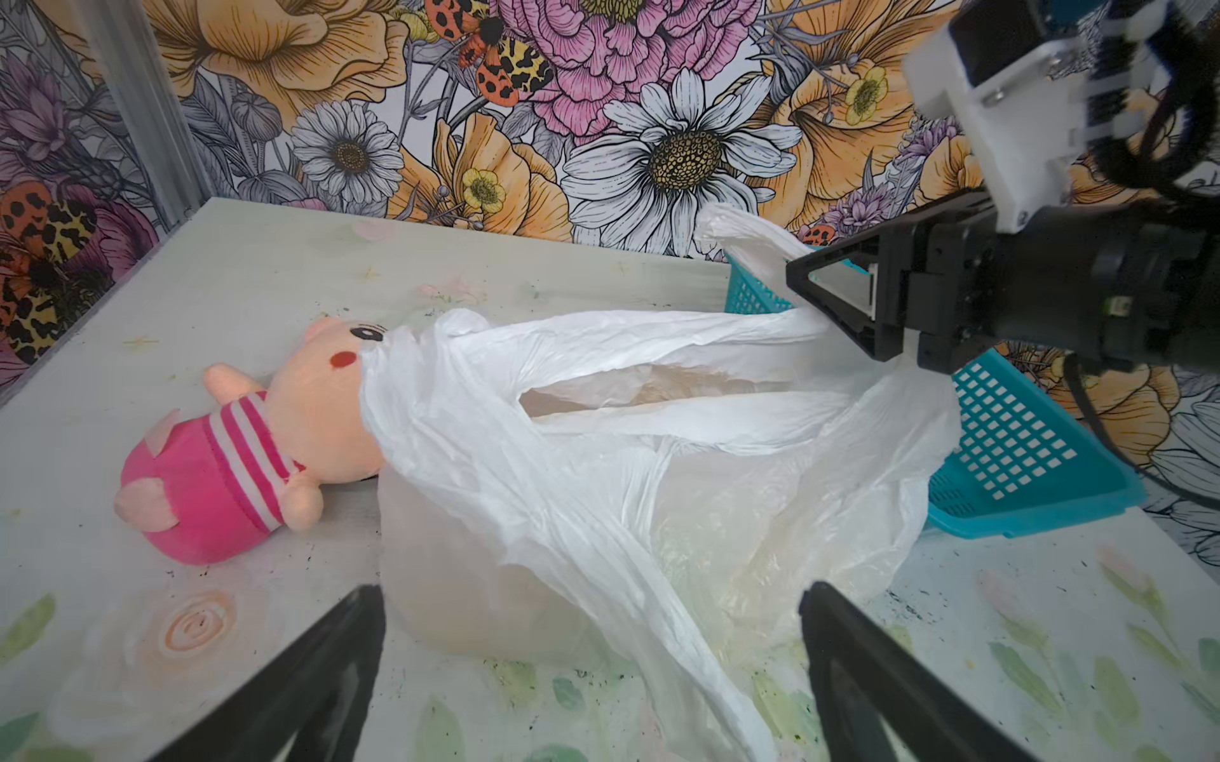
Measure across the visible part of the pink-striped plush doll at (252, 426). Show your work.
Real size ≈ 11.8 cm
Edges: (226, 365), (296, 529)
Size in pixels = √((296 - 226)² + (529 - 365)²) = 178 px
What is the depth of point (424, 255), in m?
0.550
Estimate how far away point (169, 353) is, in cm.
36.9
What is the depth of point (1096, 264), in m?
0.160
